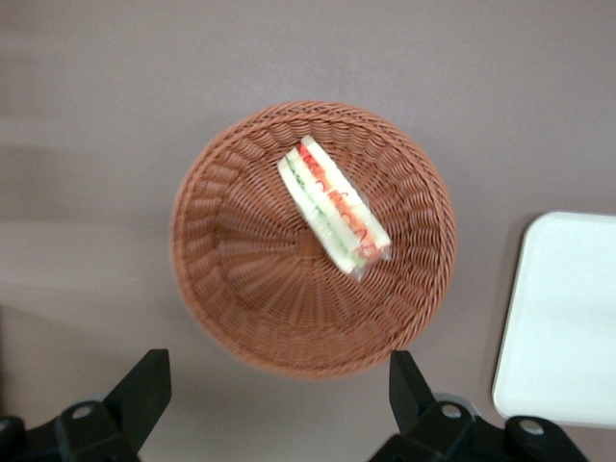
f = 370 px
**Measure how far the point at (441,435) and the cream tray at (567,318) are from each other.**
46.0cm.

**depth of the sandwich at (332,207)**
33.5cm.

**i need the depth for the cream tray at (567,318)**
45.3cm.

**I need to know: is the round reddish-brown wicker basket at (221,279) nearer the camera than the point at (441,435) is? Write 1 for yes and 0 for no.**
0

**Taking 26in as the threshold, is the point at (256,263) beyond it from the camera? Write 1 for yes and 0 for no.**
0

